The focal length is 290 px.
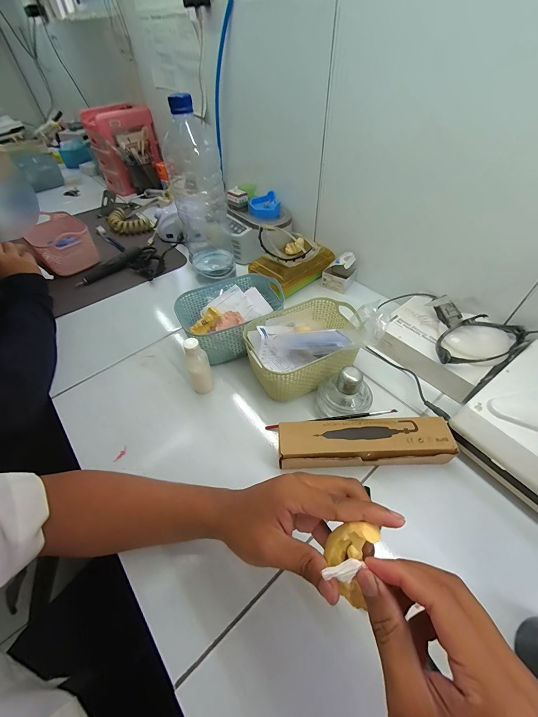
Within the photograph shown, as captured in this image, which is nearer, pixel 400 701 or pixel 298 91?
pixel 400 701

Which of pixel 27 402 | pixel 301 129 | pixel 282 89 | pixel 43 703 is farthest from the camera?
pixel 301 129

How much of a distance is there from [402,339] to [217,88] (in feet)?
2.216

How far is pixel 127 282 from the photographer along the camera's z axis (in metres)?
0.655

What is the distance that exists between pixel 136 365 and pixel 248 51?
0.678 metres

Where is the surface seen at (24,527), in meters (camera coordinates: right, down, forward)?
(-0.231, 0.160, 0.273)

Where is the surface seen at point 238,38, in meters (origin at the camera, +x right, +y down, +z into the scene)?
(-0.061, -0.636, 0.573)

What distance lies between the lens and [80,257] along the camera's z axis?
66.8 cm

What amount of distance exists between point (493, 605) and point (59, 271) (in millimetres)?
924

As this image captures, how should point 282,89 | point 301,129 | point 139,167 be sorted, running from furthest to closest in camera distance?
1. point 139,167
2. point 301,129
3. point 282,89

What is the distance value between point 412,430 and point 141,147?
115.3cm

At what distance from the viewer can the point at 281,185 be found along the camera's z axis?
0.845m

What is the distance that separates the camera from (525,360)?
15.49 inches

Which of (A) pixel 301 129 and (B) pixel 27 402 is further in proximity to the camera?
(A) pixel 301 129

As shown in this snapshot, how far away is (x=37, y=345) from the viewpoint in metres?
0.472

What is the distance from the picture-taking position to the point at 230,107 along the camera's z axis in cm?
66.7

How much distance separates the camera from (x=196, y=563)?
0.313 meters

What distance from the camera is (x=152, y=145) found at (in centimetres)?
94.1

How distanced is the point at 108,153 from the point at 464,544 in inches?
49.45

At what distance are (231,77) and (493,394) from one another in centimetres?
79.2

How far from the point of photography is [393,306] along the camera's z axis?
1.666ft

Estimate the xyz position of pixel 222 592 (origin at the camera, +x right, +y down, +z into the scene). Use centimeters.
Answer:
(-4.8, 24.3, 30.0)

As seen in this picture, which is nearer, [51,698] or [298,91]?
[51,698]
